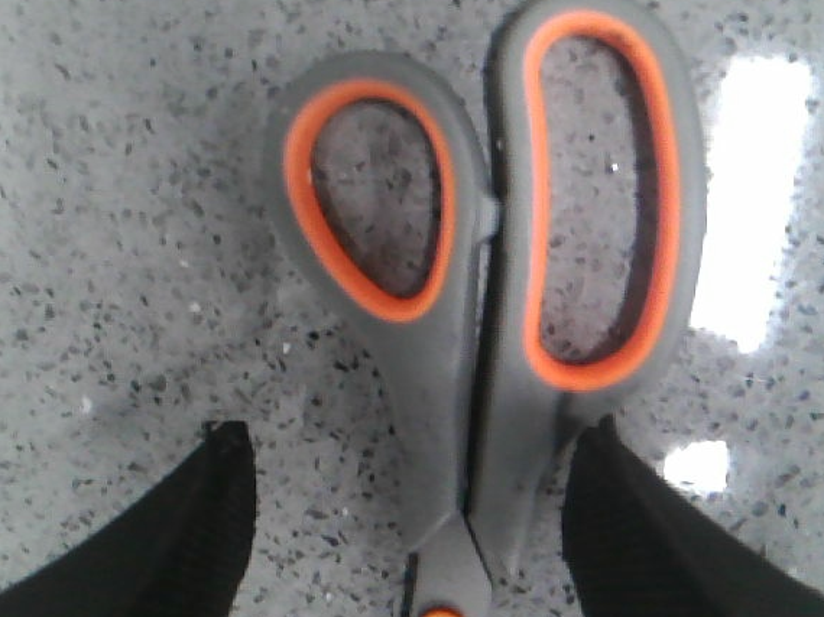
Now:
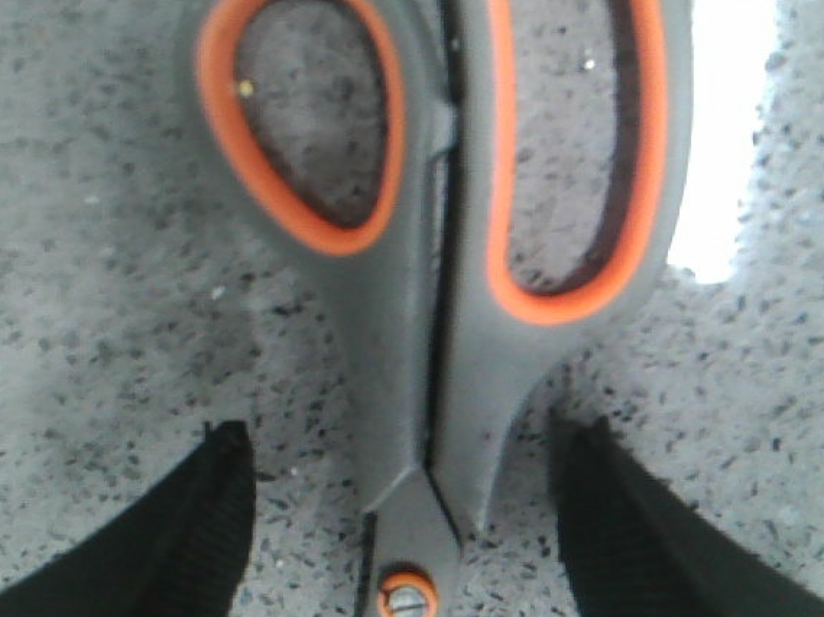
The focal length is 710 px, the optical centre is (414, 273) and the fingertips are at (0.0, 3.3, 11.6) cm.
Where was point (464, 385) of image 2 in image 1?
[500, 442]
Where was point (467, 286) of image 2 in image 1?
[505, 354]
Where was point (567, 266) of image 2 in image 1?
[593, 339]
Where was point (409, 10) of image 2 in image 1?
[461, 117]
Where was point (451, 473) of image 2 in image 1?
[486, 520]
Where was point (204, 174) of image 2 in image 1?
[281, 246]
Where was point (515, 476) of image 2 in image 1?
[544, 526]
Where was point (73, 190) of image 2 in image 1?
[168, 254]
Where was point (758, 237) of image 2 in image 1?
[764, 322]
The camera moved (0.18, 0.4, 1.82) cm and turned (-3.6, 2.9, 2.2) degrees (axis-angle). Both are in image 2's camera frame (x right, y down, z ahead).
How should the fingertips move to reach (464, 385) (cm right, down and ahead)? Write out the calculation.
Same point in image 1: (500, 442)
Lens distortion: small
Without the rotation = (500, 442) rotated by (3.6, -2.9, -2.2) degrees = (468, 392)
Shift in y = 392 - 385 = 7 px, too small to triangulate
Depth: about 11.6 cm
Right of the camera = (x - centre x) * depth / focal length = (464 - 414) * 11.6 / 710 = 0.8 cm
Down from the camera = (y - centre y) * depth / focal length = (385 - 273) * 11.6 / 710 = 1.8 cm
From the fingertips = (right, down, depth) - fingertips = (0.8, 1.8, 11.6) - (0.0, 3.3, 11.6) = (0.8, -1.5, 0.0) cm
Between the fingers? maybe
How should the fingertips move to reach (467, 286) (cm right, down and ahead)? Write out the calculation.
Same point in image 1: (505, 354)
Lens distortion: small
Without the rotation = (505, 354) rotated by (3.6, -2.9, -2.2) degrees = (470, 306)
Shift in y = 306 - 286 = 20 px
Pixels from centre = 306 - 273 = 33 px
Depth = (focal length * move down - pixels from centre * move ahead) / shift = (710 * 0.4 - 33 * 1.82) / 20 = (284 - 60.06) / 20 = 223.94 / 20 = 11.2 cm
Right of the camera = (x - centre x) * depth / focal length = (467 - 414) * 11.2 / 710 = 0.8 cm
Down from the camera = (y - centre y) * depth / focal length = (286 - 273) * 11.2 / 710 = 0.2 cm
From the fingertips = (right, down, depth) - fingertips = (0.8, 0.2, 11.2) - (0.0, 3.3, 11.6) = (0.8, -3.1, -0.4) cm
Between the fingers? no
